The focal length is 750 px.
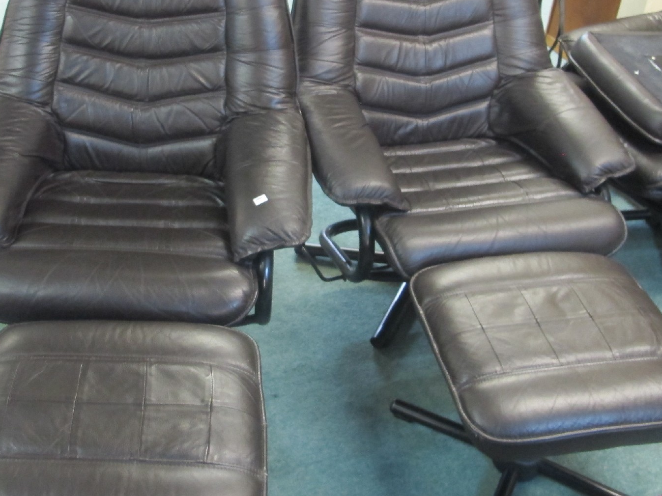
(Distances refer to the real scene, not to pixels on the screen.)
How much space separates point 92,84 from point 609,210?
3.99ft

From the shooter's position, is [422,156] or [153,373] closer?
[153,373]

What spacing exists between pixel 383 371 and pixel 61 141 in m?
0.95

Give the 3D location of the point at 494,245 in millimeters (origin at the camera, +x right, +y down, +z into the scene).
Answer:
(343, -5, 1575)

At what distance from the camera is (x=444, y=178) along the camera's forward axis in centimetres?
178

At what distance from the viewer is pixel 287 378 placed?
183 centimetres

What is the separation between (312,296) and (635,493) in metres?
0.91

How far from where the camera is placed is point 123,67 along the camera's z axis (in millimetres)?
1722

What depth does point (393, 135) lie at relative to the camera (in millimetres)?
1927

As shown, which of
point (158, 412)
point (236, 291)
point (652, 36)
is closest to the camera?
point (158, 412)

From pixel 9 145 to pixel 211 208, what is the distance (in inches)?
17.3

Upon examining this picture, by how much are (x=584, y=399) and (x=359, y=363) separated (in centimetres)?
71

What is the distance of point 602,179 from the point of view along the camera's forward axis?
168 centimetres

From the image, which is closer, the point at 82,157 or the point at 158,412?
the point at 158,412

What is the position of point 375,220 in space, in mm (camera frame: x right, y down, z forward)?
(96, -60, 1618)

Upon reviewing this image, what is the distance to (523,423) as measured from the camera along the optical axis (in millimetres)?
1249

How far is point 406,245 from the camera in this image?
1557 mm

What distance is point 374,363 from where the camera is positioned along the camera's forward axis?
1.90 metres

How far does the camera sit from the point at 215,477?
1120mm

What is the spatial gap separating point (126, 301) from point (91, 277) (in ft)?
0.27

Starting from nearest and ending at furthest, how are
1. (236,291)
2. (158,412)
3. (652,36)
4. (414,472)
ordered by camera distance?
(158,412) → (236,291) → (414,472) → (652,36)

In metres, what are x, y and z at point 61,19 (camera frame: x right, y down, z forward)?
(-0.62, -0.53, 1.69)

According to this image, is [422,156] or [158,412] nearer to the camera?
[158,412]
